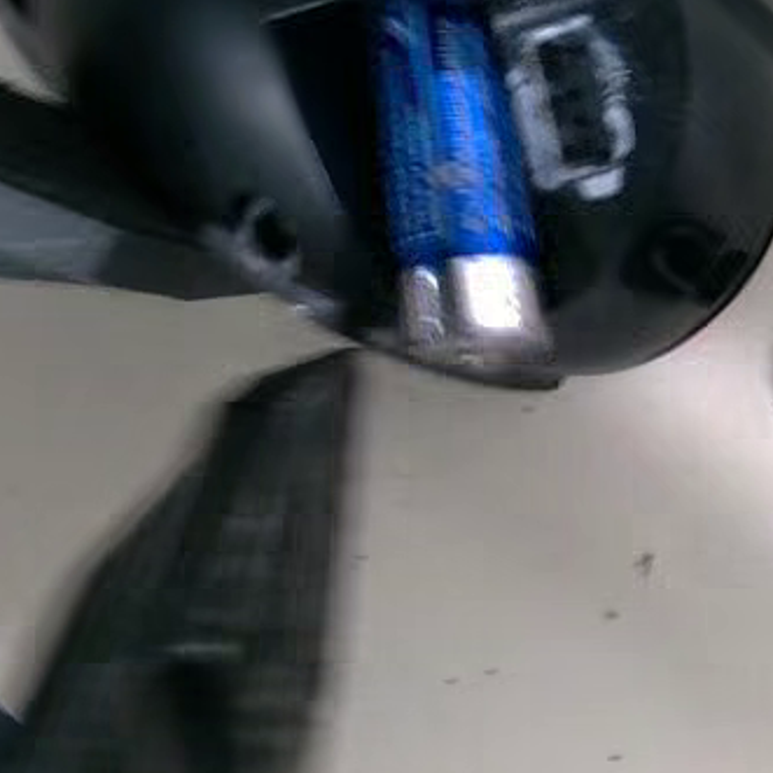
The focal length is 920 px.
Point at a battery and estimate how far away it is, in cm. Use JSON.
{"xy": [465, 246], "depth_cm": 9.0}
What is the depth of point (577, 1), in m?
0.09
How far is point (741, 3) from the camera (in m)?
0.09
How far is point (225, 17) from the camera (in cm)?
8.8
